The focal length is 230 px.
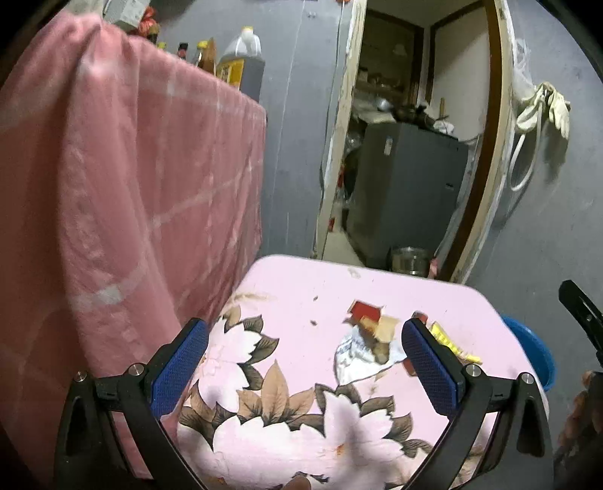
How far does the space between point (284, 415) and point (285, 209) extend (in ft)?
2.153

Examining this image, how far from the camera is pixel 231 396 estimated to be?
156 millimetres

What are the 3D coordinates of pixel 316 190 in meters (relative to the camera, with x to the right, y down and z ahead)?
(0.043, -0.203, 0.720)

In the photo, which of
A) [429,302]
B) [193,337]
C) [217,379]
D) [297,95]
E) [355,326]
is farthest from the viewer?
[297,95]

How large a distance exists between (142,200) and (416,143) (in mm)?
1194

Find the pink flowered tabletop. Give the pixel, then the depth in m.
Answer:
(302, 301), 0.285 m

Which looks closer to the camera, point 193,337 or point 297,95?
point 193,337

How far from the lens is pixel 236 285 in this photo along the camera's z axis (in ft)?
1.444

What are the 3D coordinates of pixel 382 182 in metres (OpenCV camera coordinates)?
(0.423, -0.378, 1.136)

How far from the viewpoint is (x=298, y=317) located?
0.259 m

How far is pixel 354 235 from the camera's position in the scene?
151.0 cm

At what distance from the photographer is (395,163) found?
1.014m

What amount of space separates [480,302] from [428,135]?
97.5 cm

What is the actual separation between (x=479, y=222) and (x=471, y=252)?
0.486 feet

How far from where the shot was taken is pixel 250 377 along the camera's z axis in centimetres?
17.7

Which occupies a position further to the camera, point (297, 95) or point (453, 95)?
point (453, 95)

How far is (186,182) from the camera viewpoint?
7.59 inches

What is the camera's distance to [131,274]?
9.6 cm
